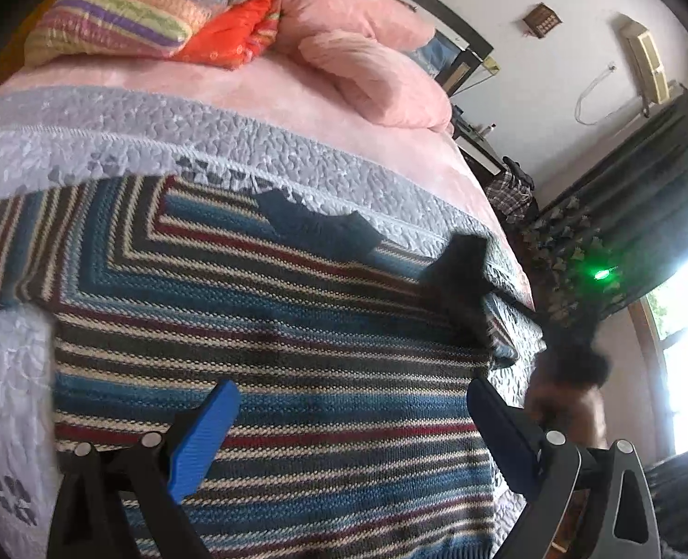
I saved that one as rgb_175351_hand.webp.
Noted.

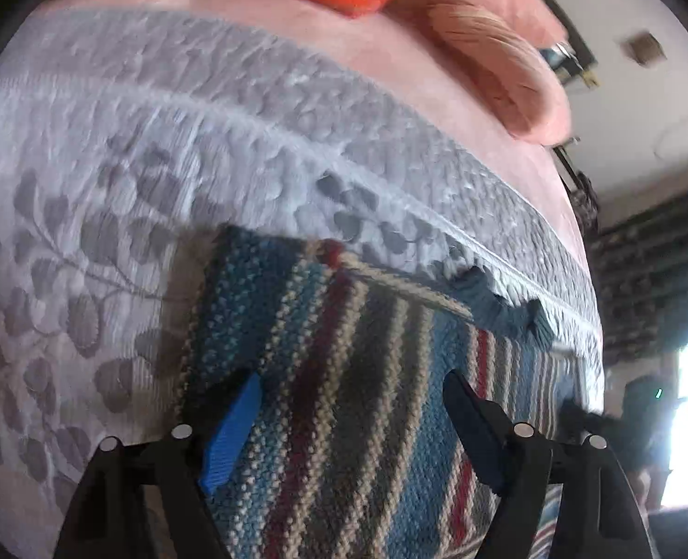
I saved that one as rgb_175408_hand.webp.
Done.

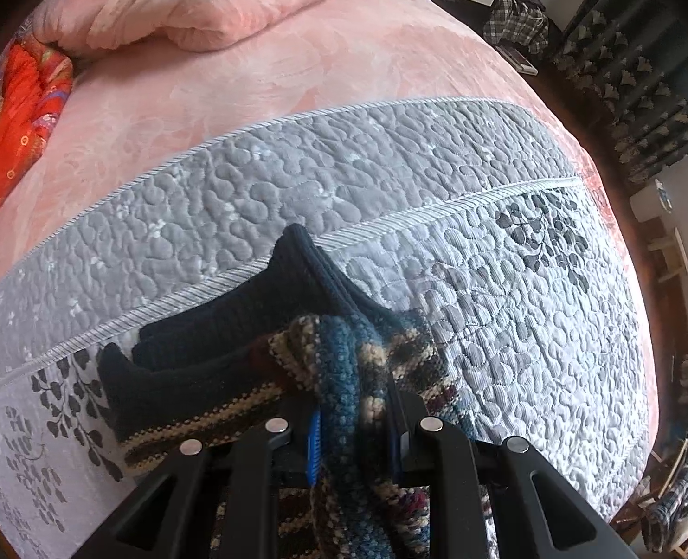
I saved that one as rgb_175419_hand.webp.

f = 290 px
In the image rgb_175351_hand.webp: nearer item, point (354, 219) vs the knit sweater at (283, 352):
The knit sweater at (283, 352)
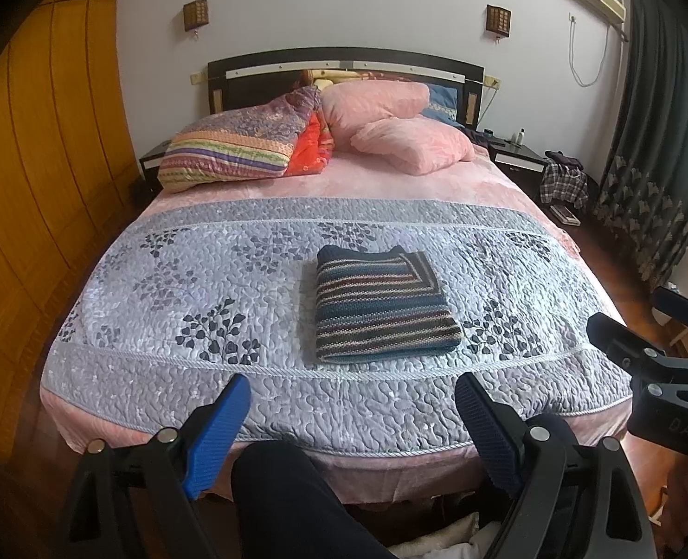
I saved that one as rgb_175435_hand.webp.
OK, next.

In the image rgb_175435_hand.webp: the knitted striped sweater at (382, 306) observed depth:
51.8 cm
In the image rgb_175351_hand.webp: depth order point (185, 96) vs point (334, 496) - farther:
Point (185, 96)
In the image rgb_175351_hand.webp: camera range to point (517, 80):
129.7 cm
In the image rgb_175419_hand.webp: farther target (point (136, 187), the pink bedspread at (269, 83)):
The pink bedspread at (269, 83)
